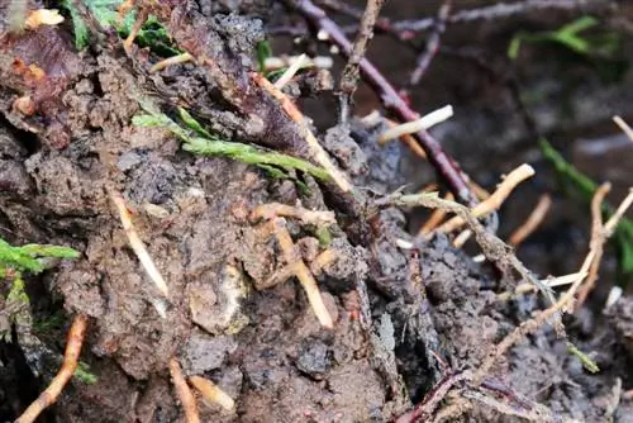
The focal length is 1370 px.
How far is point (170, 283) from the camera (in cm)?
28.1
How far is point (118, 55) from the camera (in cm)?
28.1
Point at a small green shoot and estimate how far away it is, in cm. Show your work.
Position in the image: (223, 147)
Edge pixels: (134, 117), (327, 177)
Apparent span = √((327 - 134)² + (177 - 117)²) = 202 px
Real span ≈ 4.1 cm
Depth = focal length × real span / apparent span = 1370 × 4.1 / 202 = 27.8 cm
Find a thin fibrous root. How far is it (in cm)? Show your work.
Position in the image: (304, 132)
Edge pixels: (256, 72), (350, 190)
Apparent span = √((350 - 256)² + (190 - 72)²) = 151 px
Real span ≈ 3.1 cm
Depth = focal length × real span / apparent span = 1370 × 3.1 / 151 = 28.1 cm
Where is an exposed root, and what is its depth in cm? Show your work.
Position in the image: (479, 231)
Edge pixels: (393, 194), (555, 300)
Apparent span = √((555 - 393)² + (300 - 194)²) = 194 px
Real span ≈ 4.2 cm
Depth = focal length × real span / apparent span = 1370 × 4.2 / 194 = 29.7 cm
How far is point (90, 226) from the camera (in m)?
0.285
